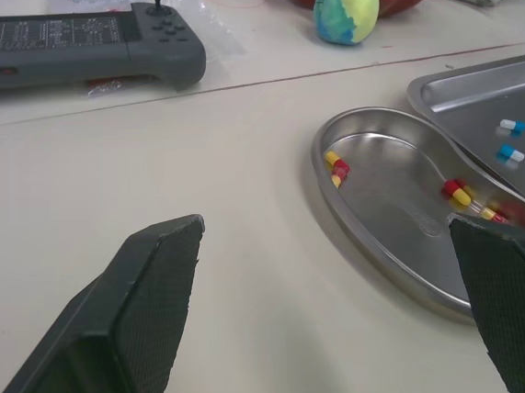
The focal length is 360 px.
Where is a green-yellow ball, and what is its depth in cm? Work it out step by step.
Location: (346, 4)
Edges: (315, 3), (377, 15)
Apparent size = sqrt((377 - 315)^2 + (15 - 3)^2) = 63 px
True size: about 6.5 cm
Depth = focal length * true size / apparent size = 360 * 6.5 / 63 = 37.1 cm
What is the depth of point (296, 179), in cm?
24.0
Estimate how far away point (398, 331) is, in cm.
17.4
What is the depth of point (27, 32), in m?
0.269
